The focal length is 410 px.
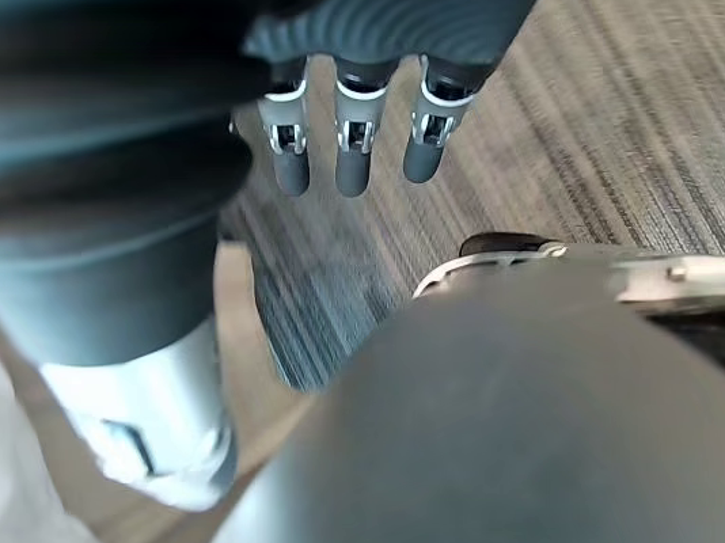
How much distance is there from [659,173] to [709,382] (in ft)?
1.53

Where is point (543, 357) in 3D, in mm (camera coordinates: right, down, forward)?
(45, 22, 104)

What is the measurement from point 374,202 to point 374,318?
0.505 ft

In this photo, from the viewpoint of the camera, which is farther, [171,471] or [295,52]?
[171,471]

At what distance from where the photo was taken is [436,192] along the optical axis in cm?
52.2

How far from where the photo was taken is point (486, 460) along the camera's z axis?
0.07 m

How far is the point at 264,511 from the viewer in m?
0.09

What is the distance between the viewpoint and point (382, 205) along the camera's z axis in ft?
1.79

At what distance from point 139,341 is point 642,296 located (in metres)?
0.15

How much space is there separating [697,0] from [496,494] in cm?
57.3

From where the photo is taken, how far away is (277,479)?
9.3cm

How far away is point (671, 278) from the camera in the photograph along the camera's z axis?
0.463 feet

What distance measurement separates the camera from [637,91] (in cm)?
45.4

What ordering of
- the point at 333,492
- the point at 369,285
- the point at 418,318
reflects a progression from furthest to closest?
the point at 369,285, the point at 418,318, the point at 333,492

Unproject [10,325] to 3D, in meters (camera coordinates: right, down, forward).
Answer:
(-0.064, 0.010, 0.069)

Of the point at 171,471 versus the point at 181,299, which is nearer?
the point at 181,299

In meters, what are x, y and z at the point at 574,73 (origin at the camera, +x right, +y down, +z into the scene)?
(0.228, -0.212, 0.471)

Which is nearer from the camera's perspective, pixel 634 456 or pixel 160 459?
pixel 634 456

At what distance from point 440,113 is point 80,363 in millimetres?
116

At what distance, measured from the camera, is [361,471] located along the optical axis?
0.284ft

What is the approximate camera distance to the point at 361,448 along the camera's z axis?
9.2 cm

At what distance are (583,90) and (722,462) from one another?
0.50 meters

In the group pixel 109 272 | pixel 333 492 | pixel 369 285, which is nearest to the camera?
pixel 109 272
